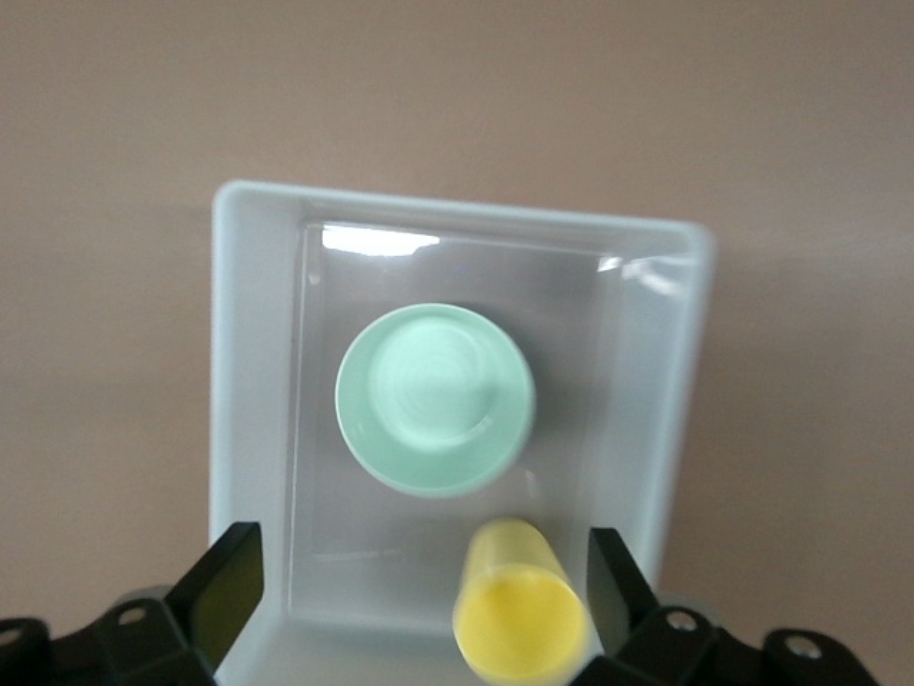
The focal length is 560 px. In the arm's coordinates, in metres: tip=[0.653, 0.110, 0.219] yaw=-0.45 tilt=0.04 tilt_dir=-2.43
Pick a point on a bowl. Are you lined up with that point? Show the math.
Bowl: pixel (434, 398)
Where the gripper would land: (452, 397)
Gap right in the picture ≈ -0.012 m
Gap up in the picture ≈ 0.000 m
Picture right, in the arm's axes = (cos(yaw), sin(yaw)) = (cos(-0.45), sin(-0.45)) = (0.900, -0.435)
Picture up, in the arm's axes = (-sin(yaw), cos(yaw)) = (0.435, 0.900)
Move = gap right × picture right + gap up × picture up = -0.012 × (0.900, -0.435) + 0.000 × (0.435, 0.900) = (-0.011, 0.005) m
Goal = tip + move = (0.653, 0.110) + (-0.011, 0.005) = (0.642, 0.115) m
Length of the move = √((-0.011)² + 0.005²) = 0.012 m
Lined up (within 0.02 m)? 0.012 < 0.02, so yes
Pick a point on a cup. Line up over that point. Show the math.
Cup: pixel (516, 612)
Where the gripper would land: (452, 397)
Gap right in the picture ≈ 0.039 m
Gap up in the picture ≈ -0.130 m
Picture right, in the arm's axes = (cos(yaw), sin(yaw)) = (cos(-0.45), sin(-0.45)) = (0.900, -0.435)
Picture up, in the arm's axes = (-sin(yaw), cos(yaw)) = (0.435, 0.900)
Move = gap right × picture right + gap up × picture up = 0.039 × (0.900, -0.435) + (-0.130) × (0.435, 0.900) = (-0.021, -0.134) m
Goal = tip + move = (0.653, 0.110) + (-0.021, -0.134) = (0.632, -0.024) m
Length of the move = √((-0.021)² + (-0.134)²) = 0.136 m
Lined up to begin with (within 0.02 m)? 0.136 ≥ 0.02, so no
